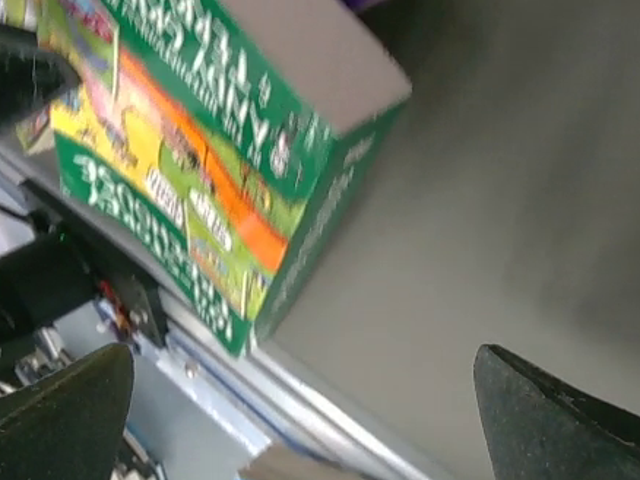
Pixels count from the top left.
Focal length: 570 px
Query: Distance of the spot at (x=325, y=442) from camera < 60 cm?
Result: yep
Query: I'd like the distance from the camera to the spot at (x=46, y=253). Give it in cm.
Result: 41.2 cm
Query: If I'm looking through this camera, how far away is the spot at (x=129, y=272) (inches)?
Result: 15.0 in
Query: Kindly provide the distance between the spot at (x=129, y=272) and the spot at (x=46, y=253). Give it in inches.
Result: 3.1 in
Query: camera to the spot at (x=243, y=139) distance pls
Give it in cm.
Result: 14.3 cm
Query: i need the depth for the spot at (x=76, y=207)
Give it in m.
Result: 0.423 m
